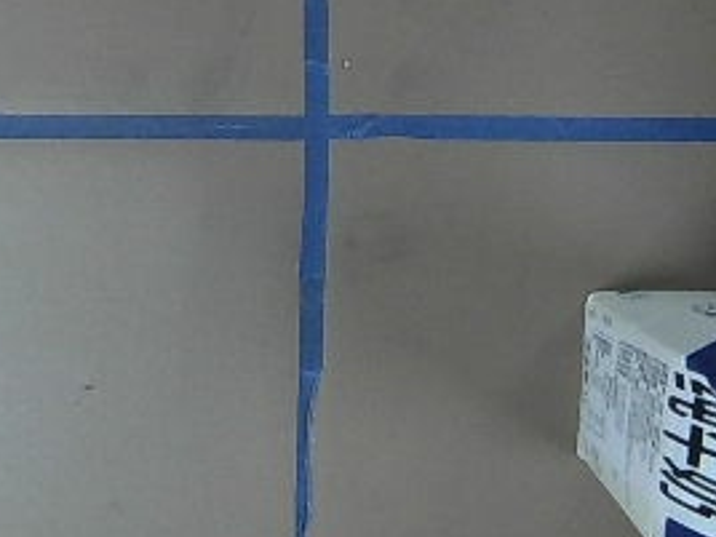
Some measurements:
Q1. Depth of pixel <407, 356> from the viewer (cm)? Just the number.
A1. 52.1

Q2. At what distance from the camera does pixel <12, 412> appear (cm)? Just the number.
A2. 51.3

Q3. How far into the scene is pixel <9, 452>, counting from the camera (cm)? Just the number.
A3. 51.6

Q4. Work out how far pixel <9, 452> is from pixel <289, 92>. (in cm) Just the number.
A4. 19.0

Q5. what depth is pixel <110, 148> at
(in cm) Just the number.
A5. 49.4

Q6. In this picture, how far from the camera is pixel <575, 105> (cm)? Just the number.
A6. 50.6

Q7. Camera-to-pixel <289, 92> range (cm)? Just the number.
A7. 49.5

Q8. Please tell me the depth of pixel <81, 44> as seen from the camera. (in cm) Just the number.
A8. 48.5

